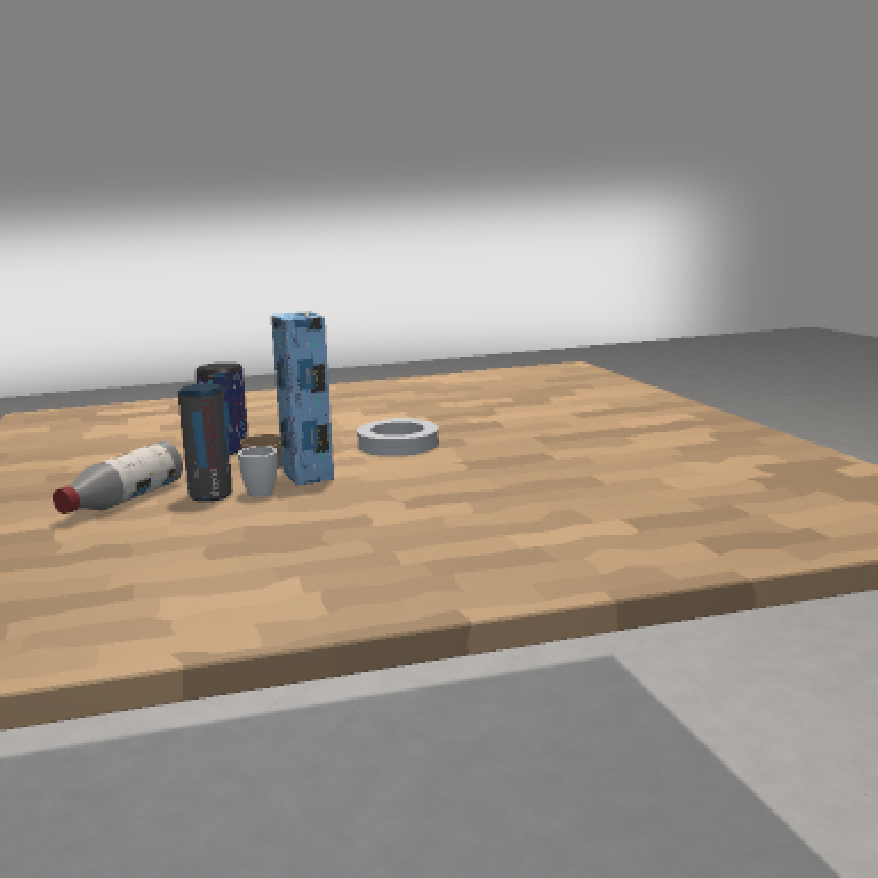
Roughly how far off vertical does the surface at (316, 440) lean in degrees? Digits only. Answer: 0
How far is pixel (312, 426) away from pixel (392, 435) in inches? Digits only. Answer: 9.0
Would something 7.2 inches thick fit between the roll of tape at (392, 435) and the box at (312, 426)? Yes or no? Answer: No.
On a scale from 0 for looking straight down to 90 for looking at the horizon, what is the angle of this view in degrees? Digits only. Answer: 75
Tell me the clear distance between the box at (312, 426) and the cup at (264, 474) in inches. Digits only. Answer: 1.0
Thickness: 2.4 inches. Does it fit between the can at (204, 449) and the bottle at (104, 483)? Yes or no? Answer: No.
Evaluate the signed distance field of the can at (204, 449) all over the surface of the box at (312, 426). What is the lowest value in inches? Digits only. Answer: 3.0
